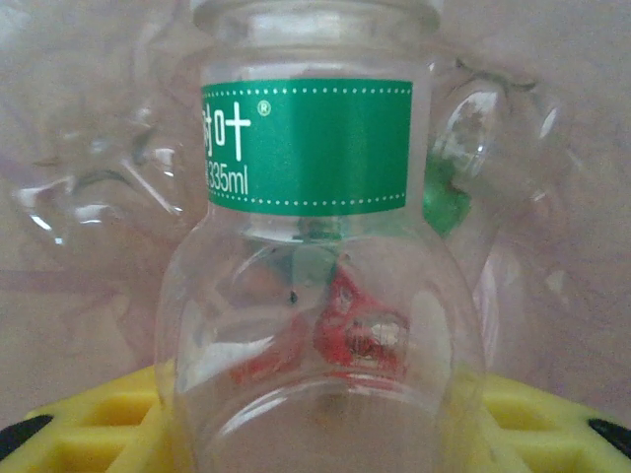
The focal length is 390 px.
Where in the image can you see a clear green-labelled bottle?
(311, 247)

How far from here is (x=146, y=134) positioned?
0.128 meters

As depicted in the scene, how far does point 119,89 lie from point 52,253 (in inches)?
2.33

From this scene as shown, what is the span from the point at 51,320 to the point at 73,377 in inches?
0.91

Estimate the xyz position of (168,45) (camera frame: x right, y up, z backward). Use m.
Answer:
(-0.046, 0.060, -0.121)

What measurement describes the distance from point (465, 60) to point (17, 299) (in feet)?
0.604

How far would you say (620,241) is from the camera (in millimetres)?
182

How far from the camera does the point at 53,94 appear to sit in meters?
0.112

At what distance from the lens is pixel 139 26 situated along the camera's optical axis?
113mm

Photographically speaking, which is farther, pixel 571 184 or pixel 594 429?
pixel 571 184

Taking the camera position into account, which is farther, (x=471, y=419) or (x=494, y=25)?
(x=494, y=25)

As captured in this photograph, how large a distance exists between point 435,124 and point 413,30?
0.123 ft

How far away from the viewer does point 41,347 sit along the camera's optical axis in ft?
0.434

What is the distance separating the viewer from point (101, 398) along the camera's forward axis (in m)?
0.070

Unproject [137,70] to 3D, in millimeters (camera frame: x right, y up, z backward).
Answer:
(-55, 52, -121)

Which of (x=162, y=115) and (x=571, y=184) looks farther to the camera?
(x=571, y=184)

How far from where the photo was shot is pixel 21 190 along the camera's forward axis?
0.395 feet

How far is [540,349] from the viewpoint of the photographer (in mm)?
260
